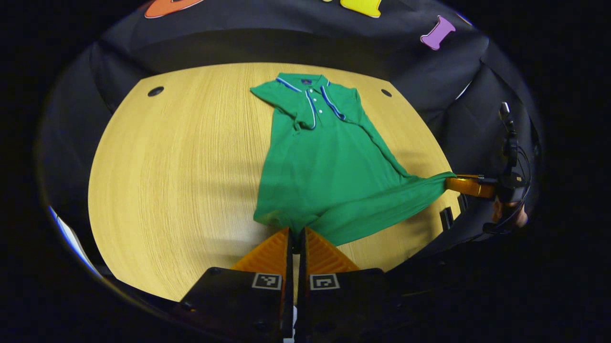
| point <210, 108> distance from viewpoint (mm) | 254 |
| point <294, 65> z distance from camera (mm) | 378 |
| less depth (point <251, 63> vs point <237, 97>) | point <237, 97> |
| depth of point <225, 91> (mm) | 280 |
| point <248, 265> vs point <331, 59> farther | point <331, 59> |
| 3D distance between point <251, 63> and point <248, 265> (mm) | 554 |
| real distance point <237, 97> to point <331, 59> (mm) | 363 |
